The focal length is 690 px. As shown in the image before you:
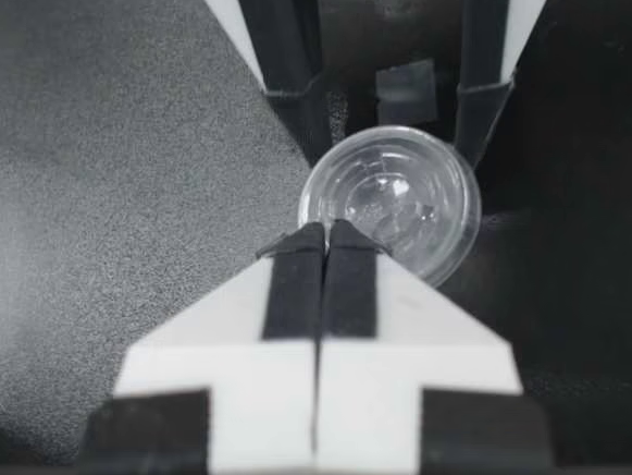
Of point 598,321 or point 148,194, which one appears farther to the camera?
point 148,194

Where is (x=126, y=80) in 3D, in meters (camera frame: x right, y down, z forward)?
(-0.072, -0.060, 0.266)

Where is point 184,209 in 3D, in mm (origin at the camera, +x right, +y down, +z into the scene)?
(-45, -9, 237)

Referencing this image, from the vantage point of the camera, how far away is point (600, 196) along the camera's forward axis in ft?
0.614

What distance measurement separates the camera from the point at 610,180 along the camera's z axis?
188mm

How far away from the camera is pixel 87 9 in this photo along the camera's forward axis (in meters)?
0.287

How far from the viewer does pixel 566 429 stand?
17.2 cm

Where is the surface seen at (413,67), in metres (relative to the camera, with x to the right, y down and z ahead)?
(0.031, -0.054, 0.221)

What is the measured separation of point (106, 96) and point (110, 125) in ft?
0.045

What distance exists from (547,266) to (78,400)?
15.4 centimetres

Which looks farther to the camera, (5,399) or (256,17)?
(5,399)

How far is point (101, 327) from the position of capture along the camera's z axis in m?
0.234

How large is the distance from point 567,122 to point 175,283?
13.1cm

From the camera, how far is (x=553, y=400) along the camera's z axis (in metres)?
0.175

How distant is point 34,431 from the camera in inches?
9.09

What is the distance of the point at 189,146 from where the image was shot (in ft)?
0.803

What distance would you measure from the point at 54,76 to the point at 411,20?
14.7 cm

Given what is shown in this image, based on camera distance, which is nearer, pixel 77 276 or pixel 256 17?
pixel 256 17

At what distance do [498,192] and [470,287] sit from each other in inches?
1.13

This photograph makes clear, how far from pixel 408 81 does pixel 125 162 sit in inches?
4.19

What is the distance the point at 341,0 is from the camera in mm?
240
